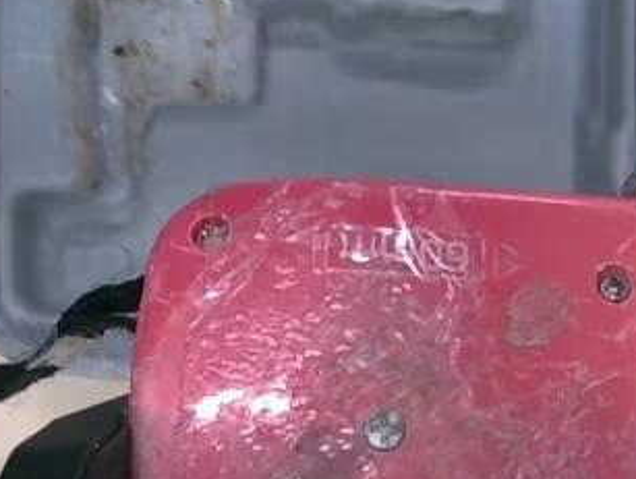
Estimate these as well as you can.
which of the spot at 56,272 and the spot at 264,256 does the camera see from farther away
the spot at 56,272
Taking depth into account, what's the distance between the spot at 204,316 and the tape measure at pixel 394,444?
approximately 2.5 centimeters
From where the camera stands, is the spot at 220,156 or the spot at 204,316 closer?
the spot at 204,316
Estimate depth: the spot at 170,67.
approximately 16.5 centimeters
Is it the spot at 1,164 or the tape measure at pixel 394,444 that's farther from the camera?
the spot at 1,164
